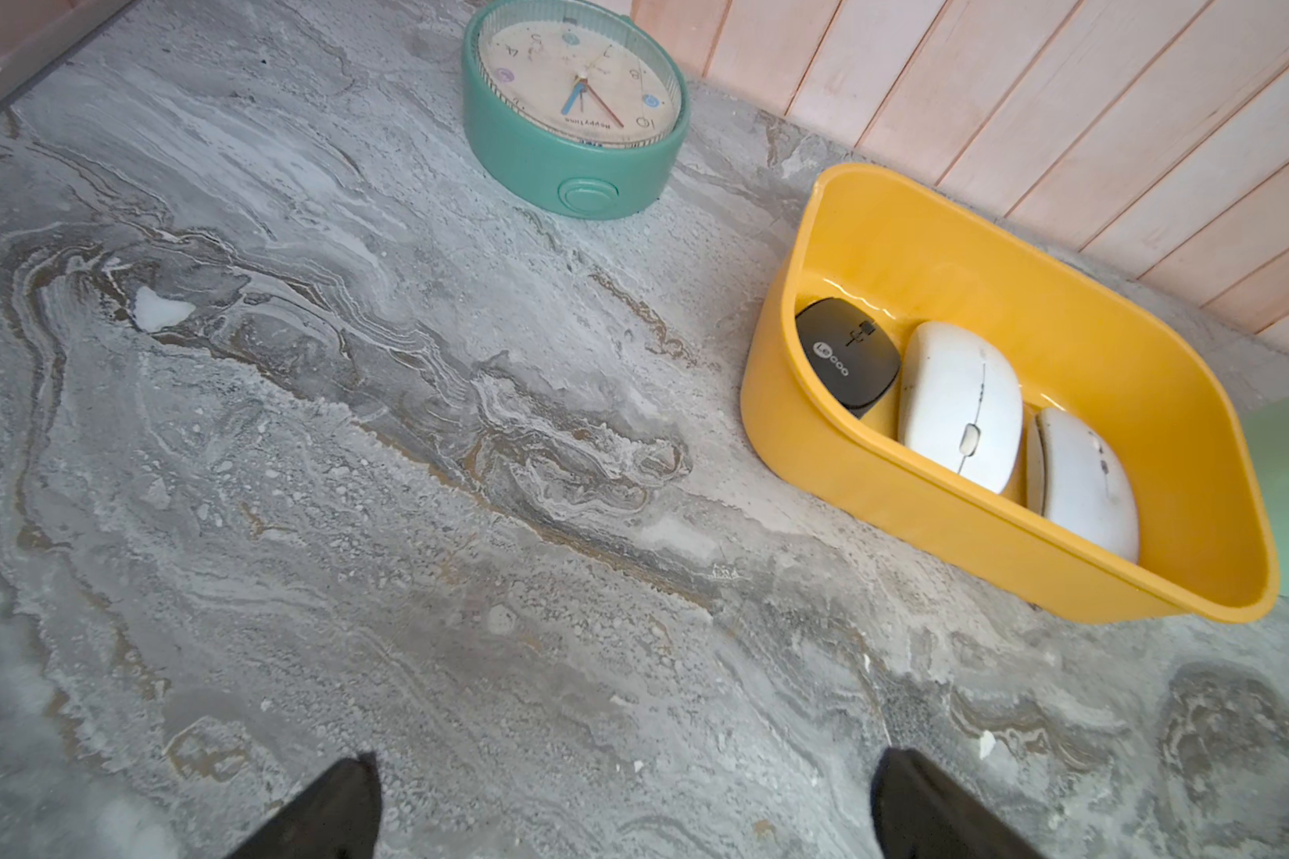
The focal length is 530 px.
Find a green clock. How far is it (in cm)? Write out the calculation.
Location: (574, 89)
Endpoints: (462, 63), (678, 150)
Span in pixels = √((678 - 462)² + (150 - 63)²) = 233 px
Actual span ≈ 11.3 cm
Depth = focal length × actual span / span in pixels = 530 × 11.3 / 233 = 25.7 cm
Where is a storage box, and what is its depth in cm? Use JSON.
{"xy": [893, 249], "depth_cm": 28.6}
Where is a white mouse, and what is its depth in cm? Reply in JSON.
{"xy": [961, 386], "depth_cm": 25.9}
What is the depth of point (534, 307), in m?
0.255
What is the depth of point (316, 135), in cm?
26.2
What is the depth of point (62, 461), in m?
0.178
